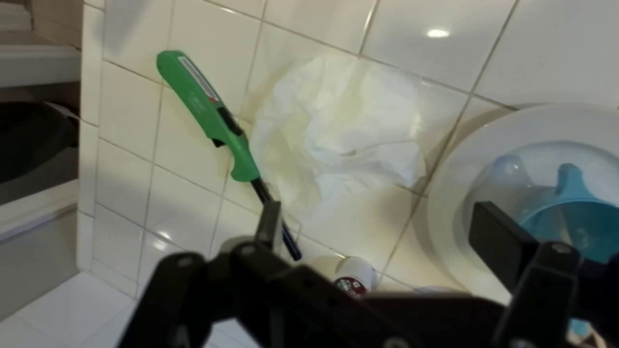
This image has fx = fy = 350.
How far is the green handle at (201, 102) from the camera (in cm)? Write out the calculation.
Real size ~ 17.4 cm
Opposite edges: (166, 51), (254, 179)
Apparent size = sqrt((254 - 166)**2 + (179 - 51)**2) = 155 px
Distance = focal length * real size / apparent size = 350 * 17.4 / 155 = 39.3 cm
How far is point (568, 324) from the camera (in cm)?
7.8
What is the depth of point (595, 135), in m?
0.29
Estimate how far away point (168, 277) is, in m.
0.10
